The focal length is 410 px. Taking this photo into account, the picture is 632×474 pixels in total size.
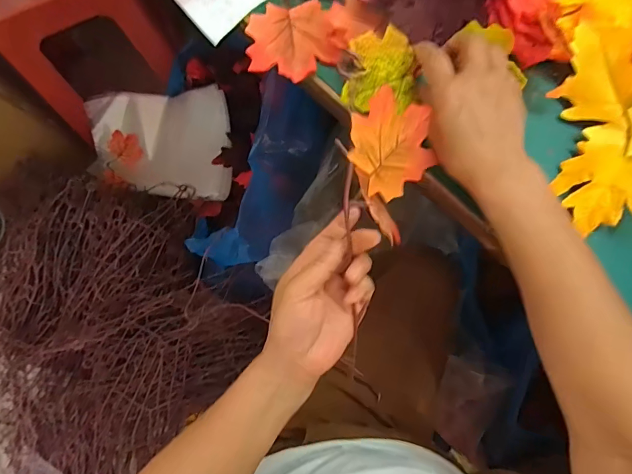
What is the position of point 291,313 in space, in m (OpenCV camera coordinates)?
(-0.019, 0.060, 0.322)

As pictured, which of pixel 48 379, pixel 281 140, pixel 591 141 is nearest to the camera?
pixel 591 141

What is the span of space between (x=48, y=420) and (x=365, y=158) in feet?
3.298

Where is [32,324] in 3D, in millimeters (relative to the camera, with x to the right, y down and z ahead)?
(-634, 196, 935)

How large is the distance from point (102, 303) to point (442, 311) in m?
0.725

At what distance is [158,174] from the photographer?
1.015m

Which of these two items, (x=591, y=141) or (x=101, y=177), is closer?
(x=591, y=141)

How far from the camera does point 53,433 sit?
0.942 metres

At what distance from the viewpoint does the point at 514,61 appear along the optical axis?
391 millimetres

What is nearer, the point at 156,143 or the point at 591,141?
the point at 591,141

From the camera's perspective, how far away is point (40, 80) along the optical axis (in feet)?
2.958

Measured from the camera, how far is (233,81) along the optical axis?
0.902m

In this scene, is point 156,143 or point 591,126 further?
point 156,143

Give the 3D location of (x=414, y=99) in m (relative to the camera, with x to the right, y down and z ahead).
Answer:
(0.093, -0.129, 0.384)

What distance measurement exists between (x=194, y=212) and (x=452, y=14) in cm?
69.3

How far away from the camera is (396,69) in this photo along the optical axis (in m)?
0.374

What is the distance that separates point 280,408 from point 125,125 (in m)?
0.926

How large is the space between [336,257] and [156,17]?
32.00 inches

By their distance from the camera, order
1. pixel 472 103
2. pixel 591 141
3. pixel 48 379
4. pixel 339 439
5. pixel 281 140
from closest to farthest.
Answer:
1. pixel 472 103
2. pixel 591 141
3. pixel 339 439
4. pixel 281 140
5. pixel 48 379

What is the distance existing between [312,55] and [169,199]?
64.9cm

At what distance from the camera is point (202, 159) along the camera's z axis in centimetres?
93.6

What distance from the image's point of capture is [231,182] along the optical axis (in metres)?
0.923

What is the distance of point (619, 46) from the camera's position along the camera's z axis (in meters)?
0.347
